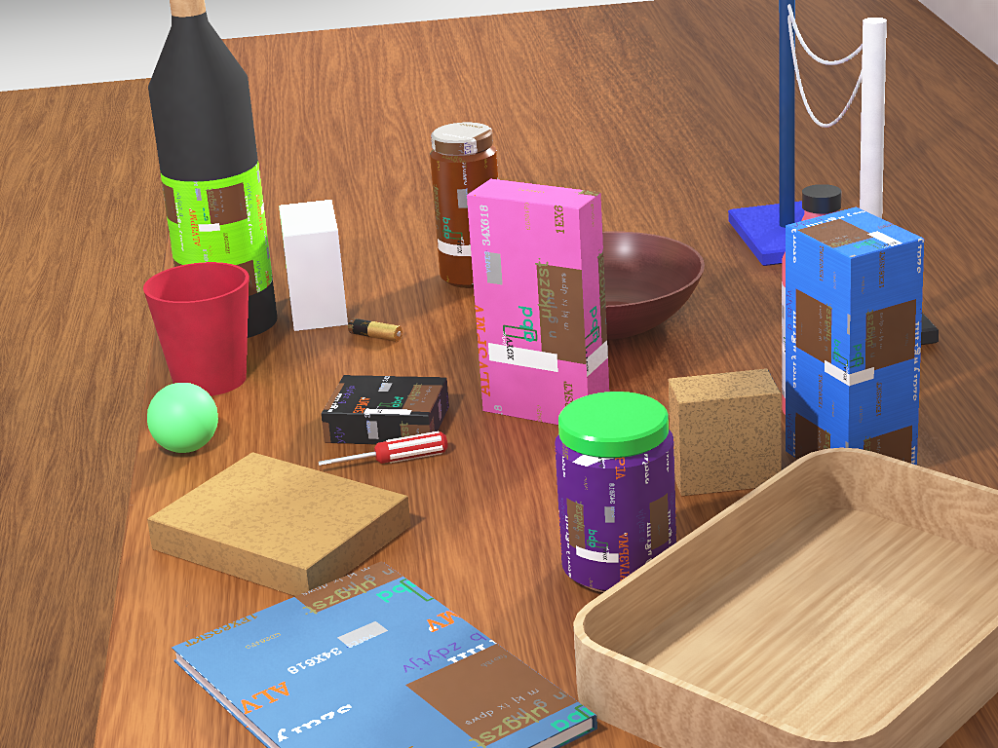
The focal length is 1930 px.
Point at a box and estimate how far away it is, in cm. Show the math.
Position in the image: (853, 335)
Endpoints: (854, 207), (854, 447)
Size in pixels = 447 − 207 = 240 px
Actual size ≈ 17.8 cm
Distance from the camera = focal length × actual size ÷ size in pixels = 1930 × 17.8 ÷ 240 = 143.1 cm
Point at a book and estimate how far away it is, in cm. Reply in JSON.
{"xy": [377, 674], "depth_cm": 124.0}
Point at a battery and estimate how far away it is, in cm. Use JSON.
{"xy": [375, 329], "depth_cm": 174.0}
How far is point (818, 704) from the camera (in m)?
1.193
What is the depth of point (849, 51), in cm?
247.5
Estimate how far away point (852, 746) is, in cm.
108.2
